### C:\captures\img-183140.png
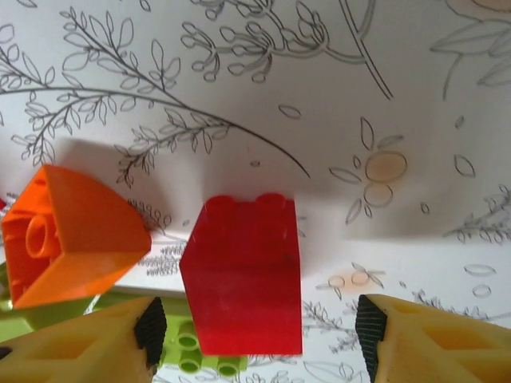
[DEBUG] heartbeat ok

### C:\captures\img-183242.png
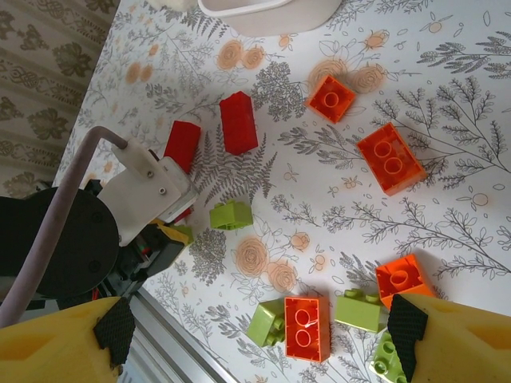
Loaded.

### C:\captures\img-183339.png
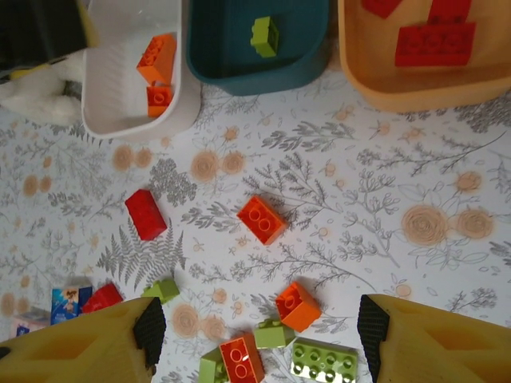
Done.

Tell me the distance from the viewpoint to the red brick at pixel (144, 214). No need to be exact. around 41 cm
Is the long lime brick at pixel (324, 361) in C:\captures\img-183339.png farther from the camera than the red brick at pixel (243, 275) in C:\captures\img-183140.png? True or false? true
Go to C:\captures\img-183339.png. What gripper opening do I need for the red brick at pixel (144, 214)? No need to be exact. around 4 cm
